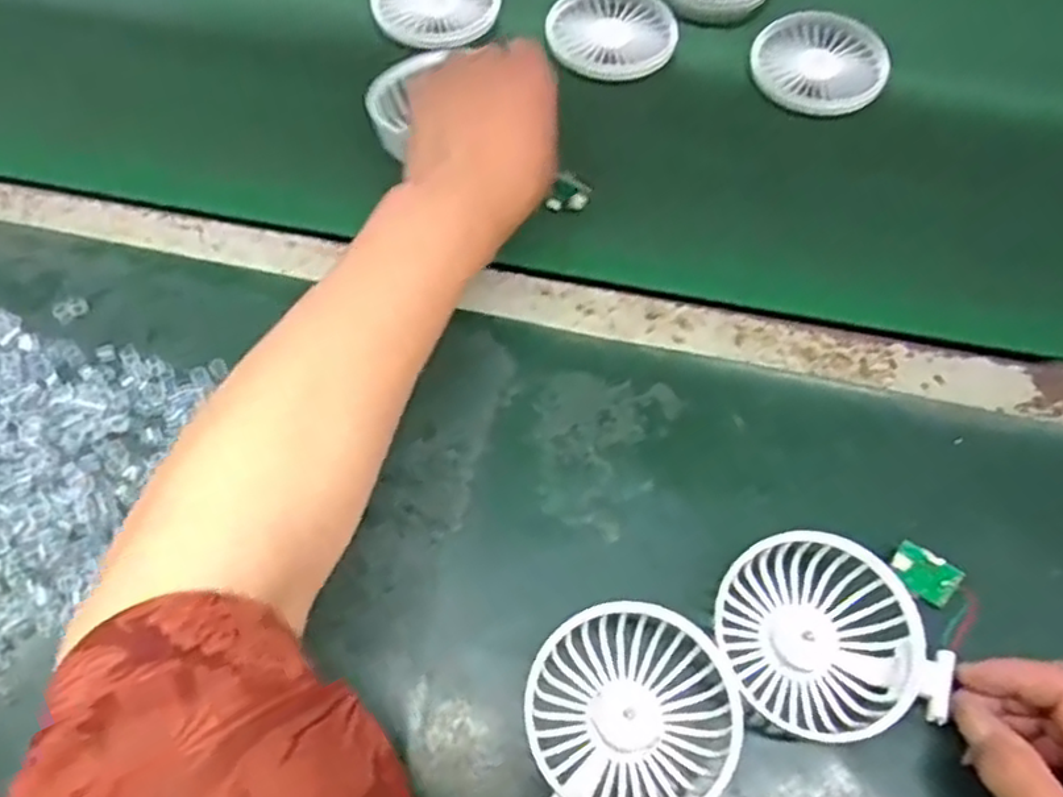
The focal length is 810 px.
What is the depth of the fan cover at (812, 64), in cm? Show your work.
Edge pixels: (750, 63), (890, 63)
Physical span ~ 9.7 cm
Span in the image = 890 - 750 = 140 px
Depth = focal length * physical span / span in the image = 810 * 9.7 / 140 = 56.1 cm
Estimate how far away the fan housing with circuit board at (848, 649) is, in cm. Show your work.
Edge pixels: (723, 652), (955, 654)
Physical span ~ 10.6 cm
Span in the image = sqrt((955 - 723)**2 + (654 - 652)**2) = 232 px
Depth = focal length * physical span / span in the image = 810 * 10.6 / 232 = 37.0 cm
